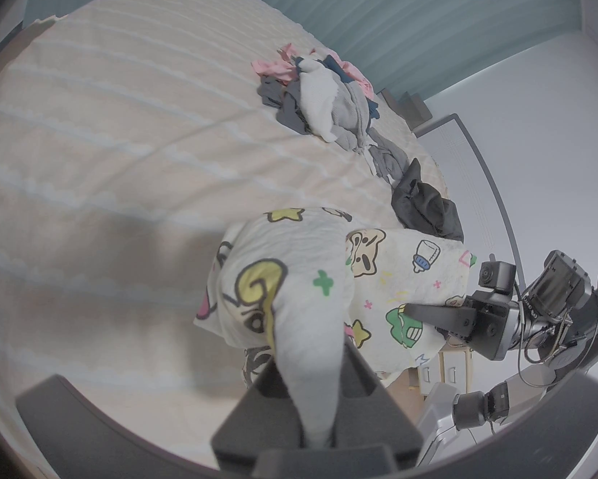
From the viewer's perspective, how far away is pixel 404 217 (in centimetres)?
52.3

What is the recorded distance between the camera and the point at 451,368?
0.85 meters

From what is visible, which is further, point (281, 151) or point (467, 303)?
point (281, 151)

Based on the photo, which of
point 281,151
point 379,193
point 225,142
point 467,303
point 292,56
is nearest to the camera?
point 467,303

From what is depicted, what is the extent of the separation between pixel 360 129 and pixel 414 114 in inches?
59.48

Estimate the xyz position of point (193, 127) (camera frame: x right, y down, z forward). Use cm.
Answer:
(-14.2, -14.3, 20.6)

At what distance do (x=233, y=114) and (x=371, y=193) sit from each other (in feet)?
1.22

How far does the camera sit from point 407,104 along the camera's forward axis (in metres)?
1.32

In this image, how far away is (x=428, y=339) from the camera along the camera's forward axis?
0.475 feet

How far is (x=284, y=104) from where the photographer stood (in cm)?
29.6

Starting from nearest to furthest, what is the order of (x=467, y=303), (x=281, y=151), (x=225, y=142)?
(x=467, y=303), (x=225, y=142), (x=281, y=151)

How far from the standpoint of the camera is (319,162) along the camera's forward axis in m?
0.35

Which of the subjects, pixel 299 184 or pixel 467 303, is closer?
pixel 467 303

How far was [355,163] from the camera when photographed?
453mm

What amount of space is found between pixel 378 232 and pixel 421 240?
0.04 m

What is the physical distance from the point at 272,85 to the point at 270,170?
20.3 centimetres

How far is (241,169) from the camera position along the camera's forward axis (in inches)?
9.32

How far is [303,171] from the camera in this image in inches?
12.22

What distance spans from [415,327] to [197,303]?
0.673 ft

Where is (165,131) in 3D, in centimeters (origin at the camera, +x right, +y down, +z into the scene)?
(-16.5, -12.7, 18.2)

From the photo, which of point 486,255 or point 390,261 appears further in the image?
point 486,255

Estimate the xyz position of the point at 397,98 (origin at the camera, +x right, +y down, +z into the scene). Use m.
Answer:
(0.906, -1.329, 1.343)

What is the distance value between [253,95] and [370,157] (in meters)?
0.38
